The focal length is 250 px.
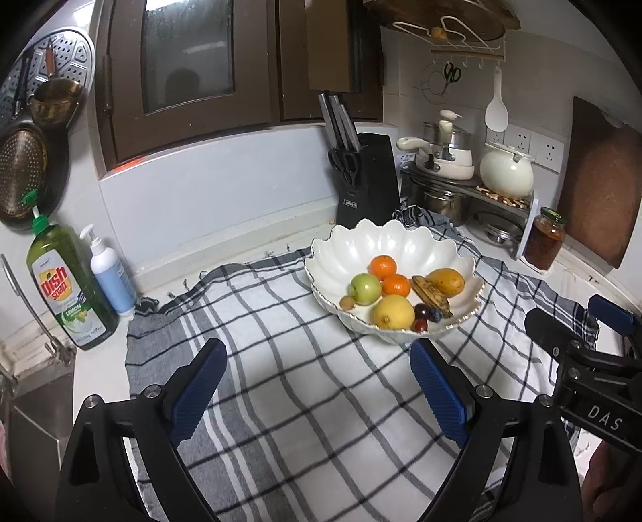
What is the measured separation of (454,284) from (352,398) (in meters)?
0.233

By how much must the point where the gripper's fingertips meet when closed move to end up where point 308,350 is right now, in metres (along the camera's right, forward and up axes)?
(-0.012, 0.193, -0.070)

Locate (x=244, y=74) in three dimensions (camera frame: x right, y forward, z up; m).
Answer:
(-0.149, 0.362, 0.399)

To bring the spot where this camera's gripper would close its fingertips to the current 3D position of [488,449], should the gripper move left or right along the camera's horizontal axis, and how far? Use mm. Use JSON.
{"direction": "right", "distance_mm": 45}

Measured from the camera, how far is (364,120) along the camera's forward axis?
0.639 m

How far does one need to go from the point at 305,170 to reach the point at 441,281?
0.386 meters

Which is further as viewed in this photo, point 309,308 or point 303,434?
point 309,308

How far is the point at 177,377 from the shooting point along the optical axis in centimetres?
7.6

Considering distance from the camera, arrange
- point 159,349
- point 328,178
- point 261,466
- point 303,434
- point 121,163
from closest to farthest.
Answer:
point 261,466
point 303,434
point 159,349
point 121,163
point 328,178

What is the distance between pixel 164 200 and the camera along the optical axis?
1.279 feet

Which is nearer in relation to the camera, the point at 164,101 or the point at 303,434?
the point at 303,434

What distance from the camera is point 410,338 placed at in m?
0.269

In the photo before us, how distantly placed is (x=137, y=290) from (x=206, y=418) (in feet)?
1.084

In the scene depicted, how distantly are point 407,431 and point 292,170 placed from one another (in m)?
0.531

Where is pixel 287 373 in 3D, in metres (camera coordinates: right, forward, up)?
(-0.039, 0.294, -0.128)

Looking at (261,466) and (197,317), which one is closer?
(261,466)

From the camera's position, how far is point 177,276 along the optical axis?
46.0 centimetres

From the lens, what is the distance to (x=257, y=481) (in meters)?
0.180

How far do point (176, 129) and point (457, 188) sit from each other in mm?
654

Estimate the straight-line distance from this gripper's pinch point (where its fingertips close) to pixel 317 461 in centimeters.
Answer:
17.5

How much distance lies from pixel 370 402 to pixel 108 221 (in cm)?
52.2

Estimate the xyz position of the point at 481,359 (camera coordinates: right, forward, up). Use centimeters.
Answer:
(23.5, 28.3, -12.4)

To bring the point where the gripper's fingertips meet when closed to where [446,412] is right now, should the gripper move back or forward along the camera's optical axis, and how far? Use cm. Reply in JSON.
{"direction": "back", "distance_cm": 6.0}

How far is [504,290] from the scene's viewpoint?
39.2 cm

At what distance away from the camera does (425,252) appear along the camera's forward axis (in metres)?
0.450

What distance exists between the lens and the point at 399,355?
0.308 metres

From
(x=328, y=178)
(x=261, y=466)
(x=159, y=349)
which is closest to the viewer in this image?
(x=261, y=466)
